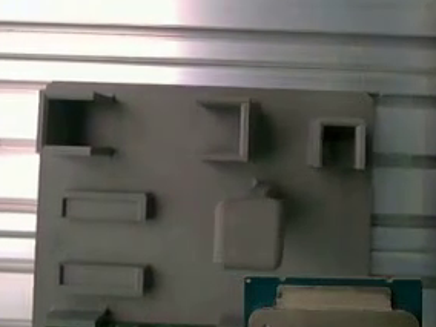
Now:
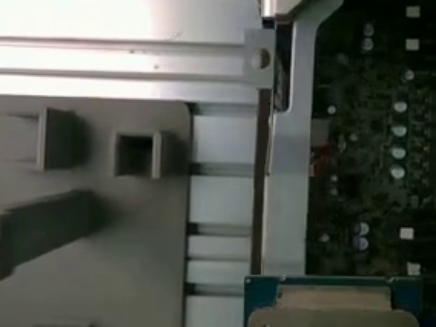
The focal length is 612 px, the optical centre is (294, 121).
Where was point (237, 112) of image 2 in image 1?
[419, 104]
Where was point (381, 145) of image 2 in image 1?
out of view
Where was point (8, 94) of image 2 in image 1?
[188, 85]
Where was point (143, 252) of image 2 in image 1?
[329, 243]
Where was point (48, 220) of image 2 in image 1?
hidden
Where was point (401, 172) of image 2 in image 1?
out of view
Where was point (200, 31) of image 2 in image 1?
[381, 23]
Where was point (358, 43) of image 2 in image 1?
out of view
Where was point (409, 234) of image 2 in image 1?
out of view
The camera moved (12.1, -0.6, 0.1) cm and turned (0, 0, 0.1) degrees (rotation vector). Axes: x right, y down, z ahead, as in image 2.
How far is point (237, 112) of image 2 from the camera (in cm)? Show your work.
Same point in image 1: (419, 104)
Lens distortion: small
Without the rotation = (419, 104) rotated by (0, 0, -0.1) degrees = (419, 104)
Disparity in x = 419 − 237 = 182 px
Pixels from centre = 419 − 294 = 125 px
Depth = (focal length × move right − pixels from centre × move ahead) / disparity = (612 × 12.1 − 125 × 0.1) / 182 = (7405.2 − 12.5) / 182 = 7392.7 / 182 = 40.6 cm
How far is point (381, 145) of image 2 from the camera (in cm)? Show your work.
Same point in image 1: out of view, so can't triangulate
Depth by eye ≈ 38.4 cm
